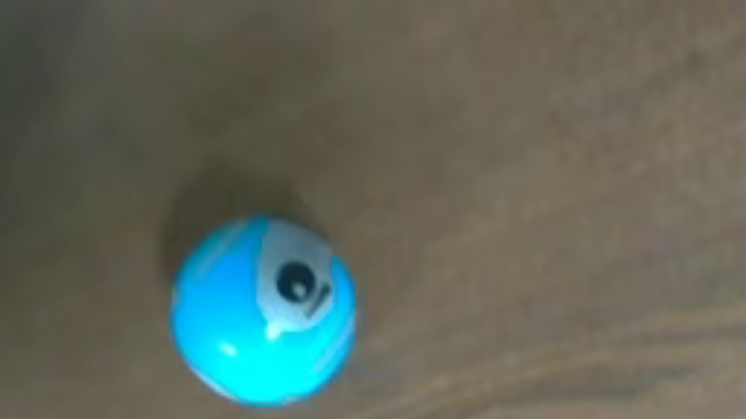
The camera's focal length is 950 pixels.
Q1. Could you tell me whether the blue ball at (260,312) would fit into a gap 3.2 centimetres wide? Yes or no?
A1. no

